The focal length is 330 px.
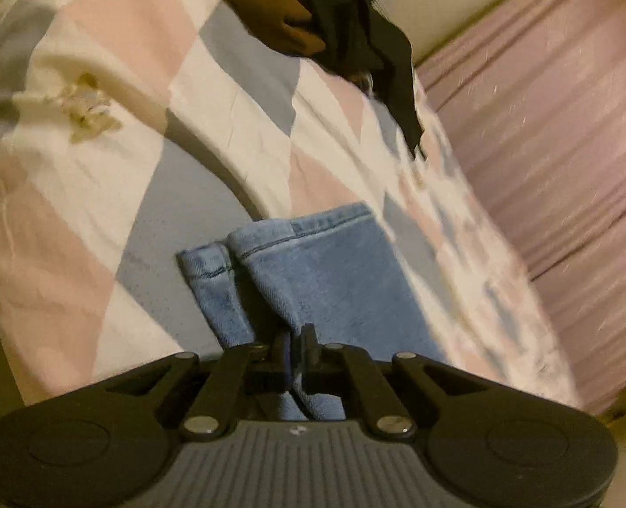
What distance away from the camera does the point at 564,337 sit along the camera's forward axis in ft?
5.140

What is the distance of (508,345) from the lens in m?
0.534

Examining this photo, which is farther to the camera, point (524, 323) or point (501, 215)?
point (501, 215)

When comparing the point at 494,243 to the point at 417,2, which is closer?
the point at 494,243

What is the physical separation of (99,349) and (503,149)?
207.4 cm

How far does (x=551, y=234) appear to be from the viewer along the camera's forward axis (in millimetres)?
1561

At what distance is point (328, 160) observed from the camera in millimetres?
296

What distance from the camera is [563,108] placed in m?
1.366

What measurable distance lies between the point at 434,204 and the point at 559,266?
1.589m

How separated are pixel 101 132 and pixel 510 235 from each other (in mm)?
2044

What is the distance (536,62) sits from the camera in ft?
4.494

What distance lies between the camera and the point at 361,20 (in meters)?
0.367

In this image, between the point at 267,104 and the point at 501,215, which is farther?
the point at 501,215

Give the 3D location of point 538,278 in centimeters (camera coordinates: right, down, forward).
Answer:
(136.4, 15.0, 164.0)

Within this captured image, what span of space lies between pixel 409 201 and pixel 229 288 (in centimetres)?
38.4

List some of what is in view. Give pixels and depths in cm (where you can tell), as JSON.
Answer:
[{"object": "patchwork bedspread", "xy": [84, 156], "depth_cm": 13.1}, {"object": "jeans", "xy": [340, 279]}, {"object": "pink curtain", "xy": [569, 169], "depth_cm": 143.3}]

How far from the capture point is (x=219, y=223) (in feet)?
0.572

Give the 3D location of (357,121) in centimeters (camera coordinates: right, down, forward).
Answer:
(5.8, -16.9, 39.5)
